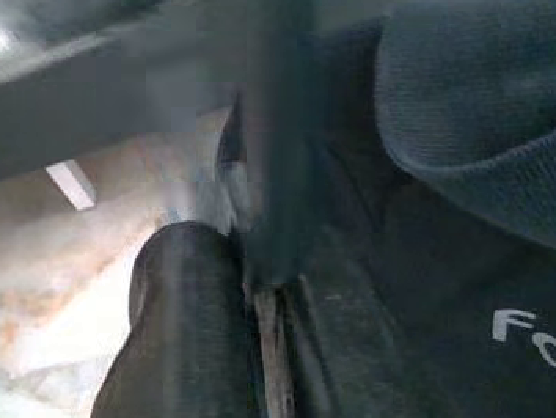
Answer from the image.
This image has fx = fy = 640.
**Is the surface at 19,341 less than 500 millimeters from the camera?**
No

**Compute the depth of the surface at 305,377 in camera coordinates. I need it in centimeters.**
Its depth is about 6.3 centimeters.

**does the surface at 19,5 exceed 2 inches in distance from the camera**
Yes

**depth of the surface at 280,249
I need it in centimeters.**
It's roughly 7.3 centimeters from the lens.

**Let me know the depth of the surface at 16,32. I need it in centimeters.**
It's 7.8 centimeters away.

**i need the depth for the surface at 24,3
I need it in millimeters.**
Around 76 millimeters.

